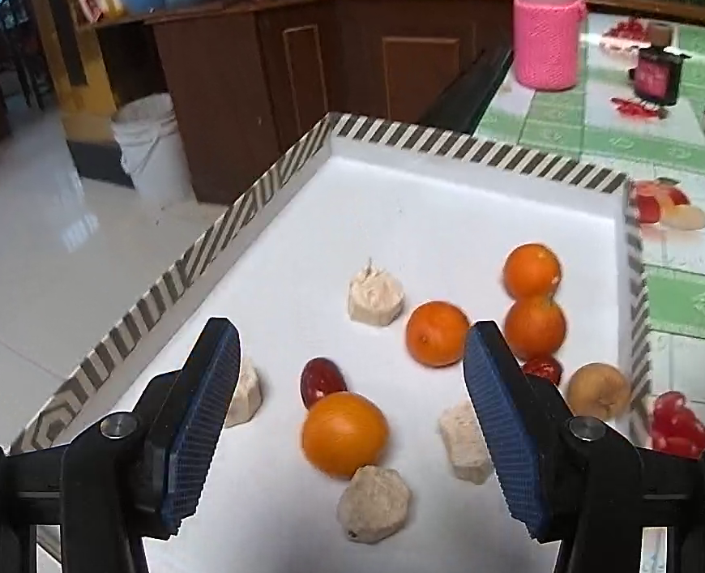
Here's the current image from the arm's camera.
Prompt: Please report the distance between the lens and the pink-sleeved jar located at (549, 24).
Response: 17.7 in

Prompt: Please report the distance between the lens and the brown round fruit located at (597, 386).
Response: 7.7 in

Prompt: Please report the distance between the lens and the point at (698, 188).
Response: 13.2 in

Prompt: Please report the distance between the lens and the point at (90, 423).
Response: 7.8 in

